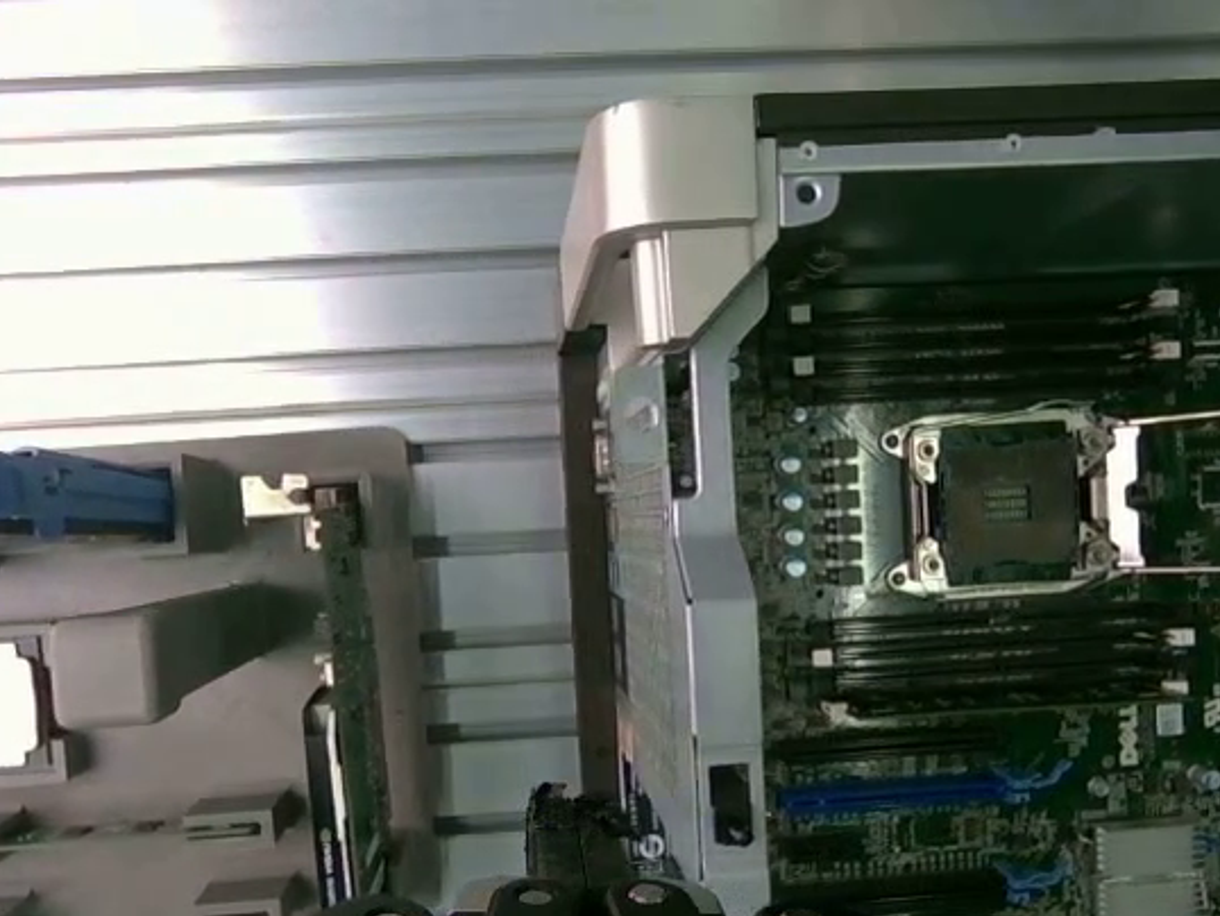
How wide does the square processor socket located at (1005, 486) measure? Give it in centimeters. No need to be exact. 8 cm
